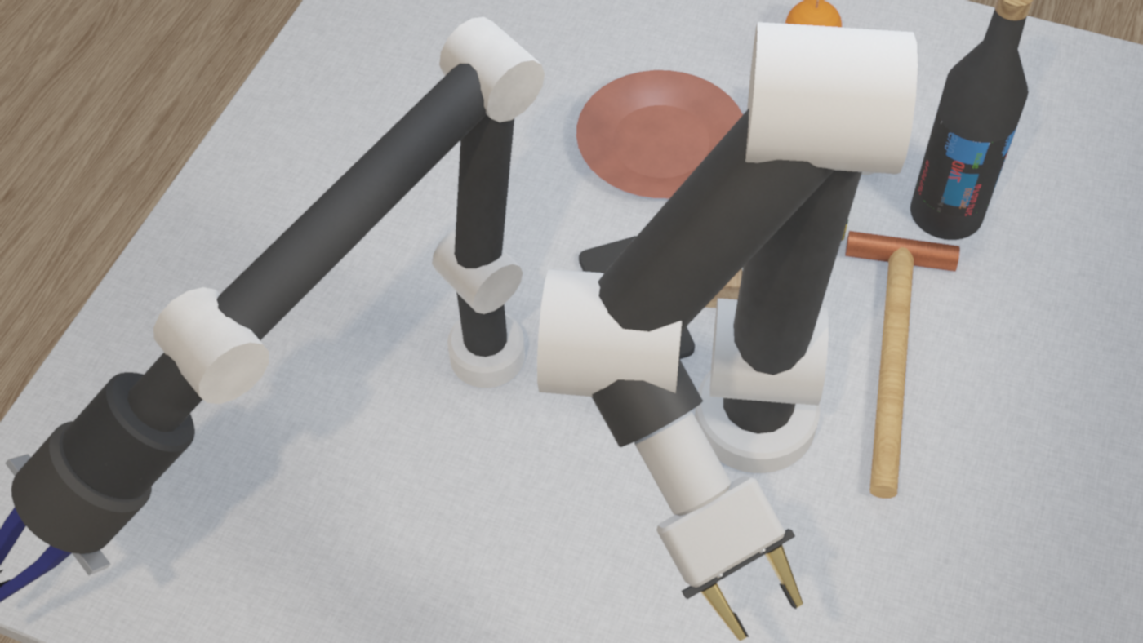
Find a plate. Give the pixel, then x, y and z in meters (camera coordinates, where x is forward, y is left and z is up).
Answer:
(653, 130), at (1.555, -0.089, 0.208)

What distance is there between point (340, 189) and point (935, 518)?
622mm

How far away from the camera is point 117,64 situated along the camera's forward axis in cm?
260.1

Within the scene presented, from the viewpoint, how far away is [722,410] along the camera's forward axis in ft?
4.33

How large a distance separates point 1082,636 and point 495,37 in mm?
708

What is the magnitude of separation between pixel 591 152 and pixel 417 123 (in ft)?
1.61

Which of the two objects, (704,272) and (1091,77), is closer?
(704,272)

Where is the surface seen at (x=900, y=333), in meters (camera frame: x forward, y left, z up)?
(1.376, -0.316, -0.011)

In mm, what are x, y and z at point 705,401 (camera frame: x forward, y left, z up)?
(1325, -124, -74)

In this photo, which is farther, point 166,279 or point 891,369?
point 166,279

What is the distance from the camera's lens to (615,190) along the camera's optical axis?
1.51 meters

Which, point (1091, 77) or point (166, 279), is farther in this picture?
point (1091, 77)

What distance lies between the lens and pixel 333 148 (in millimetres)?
1552

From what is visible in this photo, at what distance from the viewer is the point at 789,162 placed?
0.87m

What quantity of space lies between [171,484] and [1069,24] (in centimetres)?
195.3

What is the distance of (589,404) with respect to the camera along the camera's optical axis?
136.6 centimetres

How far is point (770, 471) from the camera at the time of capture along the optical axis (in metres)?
1.31

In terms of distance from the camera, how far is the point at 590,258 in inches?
57.22
